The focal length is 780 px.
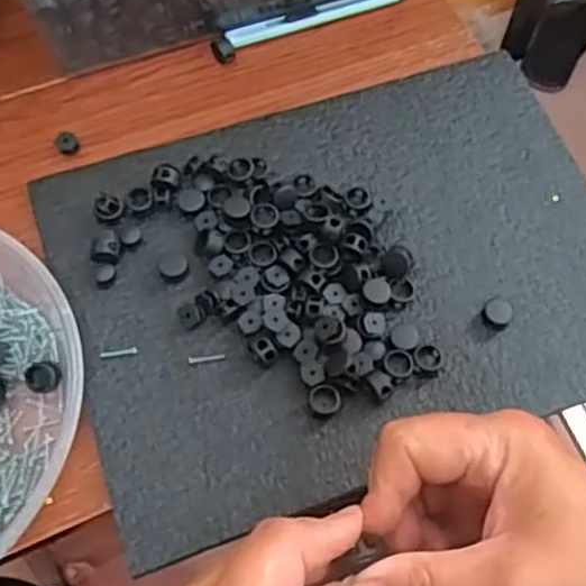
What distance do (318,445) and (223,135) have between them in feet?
0.727

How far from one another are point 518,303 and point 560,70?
0.978m

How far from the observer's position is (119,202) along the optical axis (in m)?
0.483

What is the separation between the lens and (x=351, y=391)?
431 mm

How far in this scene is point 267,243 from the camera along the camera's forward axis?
469 millimetres

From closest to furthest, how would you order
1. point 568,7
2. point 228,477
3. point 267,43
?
1. point 228,477
2. point 267,43
3. point 568,7

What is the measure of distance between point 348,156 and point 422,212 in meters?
0.064

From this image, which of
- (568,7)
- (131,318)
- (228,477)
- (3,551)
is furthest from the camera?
(568,7)

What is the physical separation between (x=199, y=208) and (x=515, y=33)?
94.7 centimetres

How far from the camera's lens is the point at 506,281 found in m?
0.470

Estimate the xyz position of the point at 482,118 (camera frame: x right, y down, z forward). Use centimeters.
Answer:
(13.0, -12.0, 52.9)

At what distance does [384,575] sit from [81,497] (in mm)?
206

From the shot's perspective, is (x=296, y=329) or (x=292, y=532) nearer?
(x=292, y=532)

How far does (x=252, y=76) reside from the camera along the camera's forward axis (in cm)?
55.7

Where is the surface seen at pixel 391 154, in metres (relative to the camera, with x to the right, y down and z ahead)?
(0.065, -0.092, 0.515)

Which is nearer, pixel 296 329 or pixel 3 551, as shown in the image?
pixel 3 551

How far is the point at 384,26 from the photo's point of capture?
585 millimetres

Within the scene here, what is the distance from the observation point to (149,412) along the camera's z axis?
0.433m

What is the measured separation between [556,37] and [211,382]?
1082 mm

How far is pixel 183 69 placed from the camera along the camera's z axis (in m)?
0.558

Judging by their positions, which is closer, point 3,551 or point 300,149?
point 3,551

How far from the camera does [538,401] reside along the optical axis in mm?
434

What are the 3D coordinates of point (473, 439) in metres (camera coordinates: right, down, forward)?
(0.062, 0.050, 0.266)
